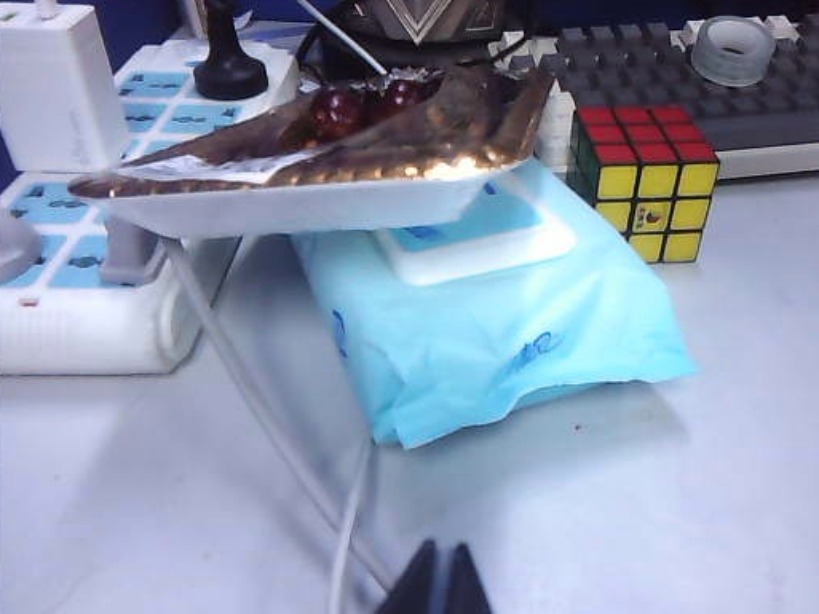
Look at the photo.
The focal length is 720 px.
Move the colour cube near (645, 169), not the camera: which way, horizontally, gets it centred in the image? left
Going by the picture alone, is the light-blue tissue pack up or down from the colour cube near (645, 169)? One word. down
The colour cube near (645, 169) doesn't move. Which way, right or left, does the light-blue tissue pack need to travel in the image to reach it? right
